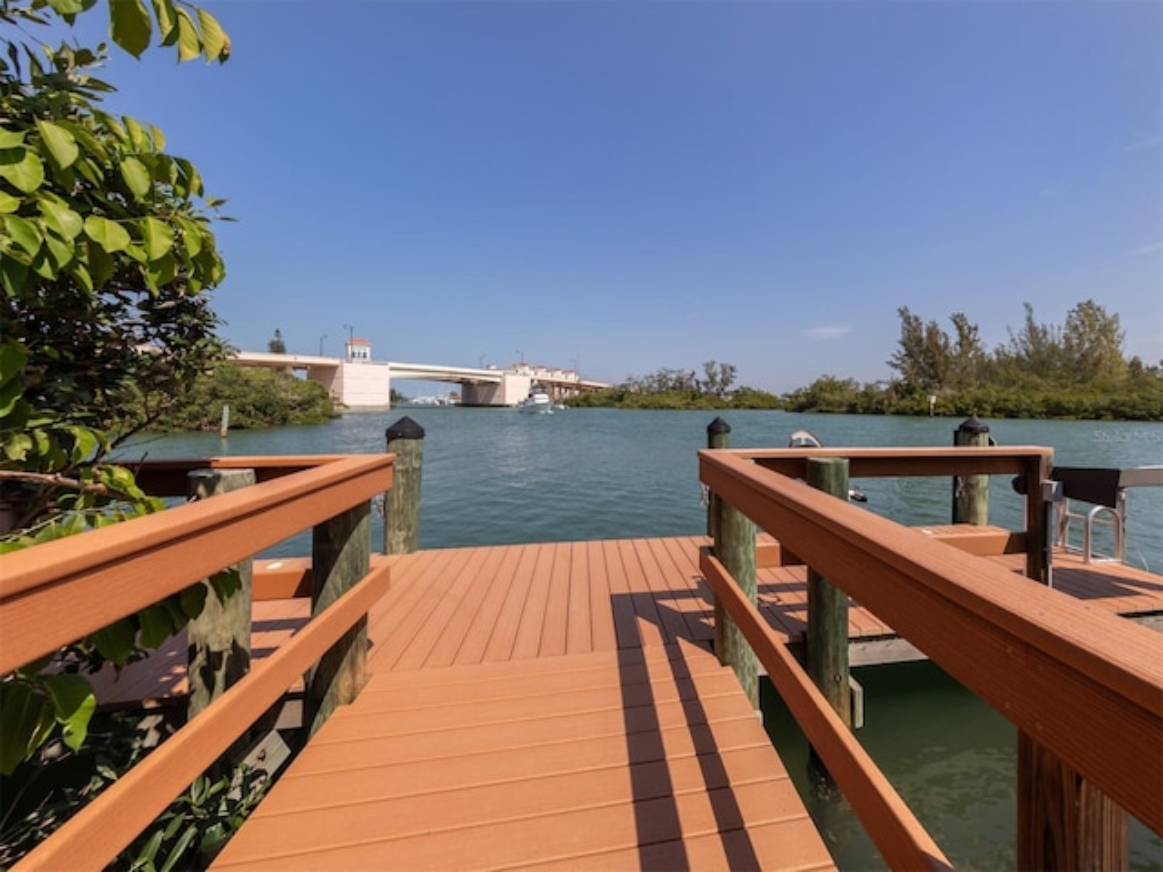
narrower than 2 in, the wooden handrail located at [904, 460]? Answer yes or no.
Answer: no
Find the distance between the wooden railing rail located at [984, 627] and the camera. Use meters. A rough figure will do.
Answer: 1.55 m
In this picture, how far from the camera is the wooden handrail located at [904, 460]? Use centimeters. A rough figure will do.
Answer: 267 cm
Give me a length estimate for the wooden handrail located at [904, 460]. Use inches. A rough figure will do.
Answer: 58 in
